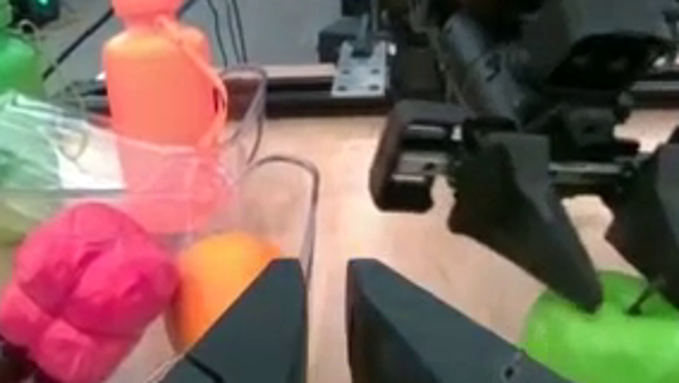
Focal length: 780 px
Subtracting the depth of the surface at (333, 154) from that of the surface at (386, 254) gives -6.2 inches.
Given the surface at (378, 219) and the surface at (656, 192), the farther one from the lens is the surface at (378, 219).
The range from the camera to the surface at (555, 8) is 14.7 inches.
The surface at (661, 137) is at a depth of 27.2 inches.
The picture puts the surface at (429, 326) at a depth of 3.3 inches.
